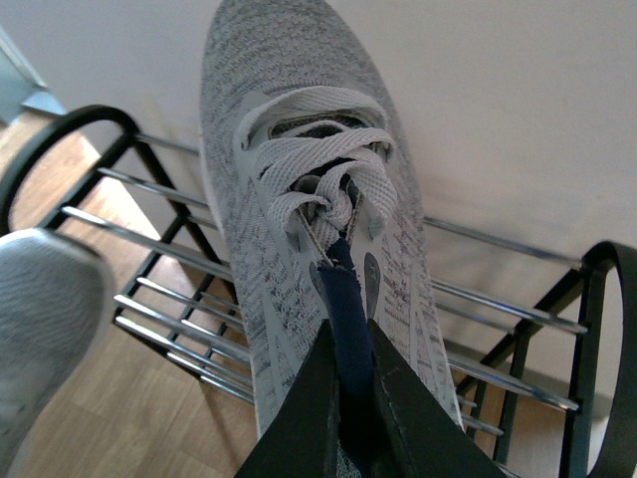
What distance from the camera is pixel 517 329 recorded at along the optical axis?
415 mm

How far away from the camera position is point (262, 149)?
0.363 feet

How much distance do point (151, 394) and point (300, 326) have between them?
0.799 meters

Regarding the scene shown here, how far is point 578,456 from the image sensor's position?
22.9 centimetres

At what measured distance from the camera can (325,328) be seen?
0.279ft

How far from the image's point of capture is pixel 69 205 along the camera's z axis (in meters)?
0.349

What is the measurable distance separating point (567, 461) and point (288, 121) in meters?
0.250

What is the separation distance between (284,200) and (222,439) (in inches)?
29.55

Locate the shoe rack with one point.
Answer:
[498, 309]

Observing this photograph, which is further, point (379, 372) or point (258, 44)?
point (258, 44)

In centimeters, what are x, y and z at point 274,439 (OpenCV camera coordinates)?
(-0.7, 3.0, 6.1)

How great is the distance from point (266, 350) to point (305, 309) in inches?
0.73

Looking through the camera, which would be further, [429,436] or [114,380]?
[114,380]

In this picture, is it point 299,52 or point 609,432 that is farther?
point 609,432

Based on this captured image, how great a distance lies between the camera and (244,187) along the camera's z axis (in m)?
0.118

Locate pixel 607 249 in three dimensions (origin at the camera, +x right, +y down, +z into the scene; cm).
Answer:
(20.4, 0.4, 27.6)

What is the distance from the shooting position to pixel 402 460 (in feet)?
0.199

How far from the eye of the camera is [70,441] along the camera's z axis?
75.1cm
